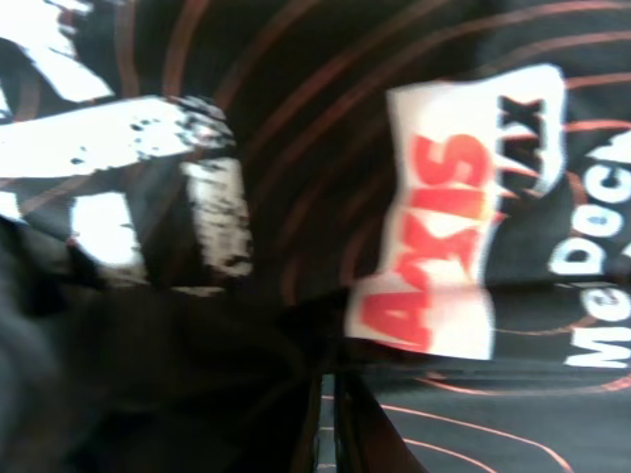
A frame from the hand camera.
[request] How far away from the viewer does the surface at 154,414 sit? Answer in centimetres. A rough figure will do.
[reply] Around 10 centimetres
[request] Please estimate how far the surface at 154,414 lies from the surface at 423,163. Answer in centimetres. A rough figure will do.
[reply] Around 8 centimetres
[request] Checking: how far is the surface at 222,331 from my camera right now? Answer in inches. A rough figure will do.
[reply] Around 4 inches
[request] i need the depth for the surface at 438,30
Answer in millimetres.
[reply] Around 71 millimetres
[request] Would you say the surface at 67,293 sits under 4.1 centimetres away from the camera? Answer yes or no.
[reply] No
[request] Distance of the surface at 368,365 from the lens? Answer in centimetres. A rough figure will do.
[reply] Around 10 centimetres
